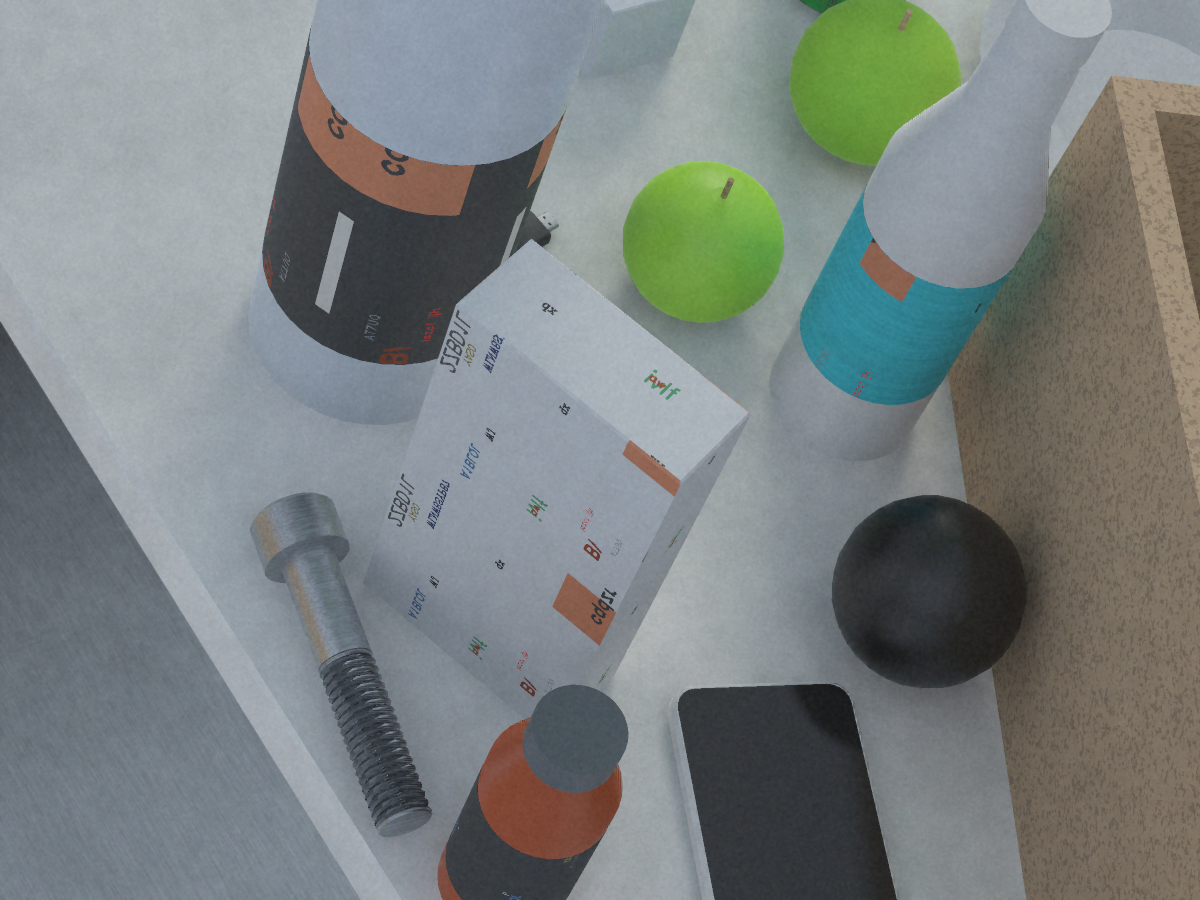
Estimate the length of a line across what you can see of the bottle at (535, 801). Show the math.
Real span ≈ 4.3 cm
Edges: (478, 774), (603, 834)
Span in pixels = √((603 - 478)² + (834 - 774)²) = 139 px
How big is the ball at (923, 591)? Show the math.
Real span ≈ 6.8 cm
Edges: (832, 591), (1025, 591)
Span in pixels = 1025 - 832 = 193 px
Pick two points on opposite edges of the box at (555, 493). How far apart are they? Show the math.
Real span ≈ 9.4 cm
Edges: (417, 421), (676, 556)
Span in pixels = √((676 - 417)² + (556 - 421)²) = 292 px
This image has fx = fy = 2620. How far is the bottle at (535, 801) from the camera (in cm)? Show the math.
Depth = focal length · real span / span in pixels = 2620 · 4.3 / 139 = 81.1 cm
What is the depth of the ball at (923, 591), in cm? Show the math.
Depth = focal length · real span / span in pixels = 2620 · 6.8 / 193 = 92.3 cm
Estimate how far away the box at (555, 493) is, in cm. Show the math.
Depth = focal length · real span / span in pixels = 2620 · 9.4 / 292 = 84.3 cm
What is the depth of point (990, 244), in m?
0.900
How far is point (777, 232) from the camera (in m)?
1.002
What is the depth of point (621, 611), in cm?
84.6
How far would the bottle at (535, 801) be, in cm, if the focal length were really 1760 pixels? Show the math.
Depth = focal length · real span / span in pixels = 1760 · 4.3 / 139 = 54.4 cm
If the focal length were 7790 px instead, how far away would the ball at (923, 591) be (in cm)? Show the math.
Depth = focal length · real span / span in pixels = 7790 · 6.8 / 193 = 274.5 cm
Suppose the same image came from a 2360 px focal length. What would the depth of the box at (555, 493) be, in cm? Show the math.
Depth = focal length · real span / span in pixels = 2360 · 9.4 / 292 = 76.0 cm
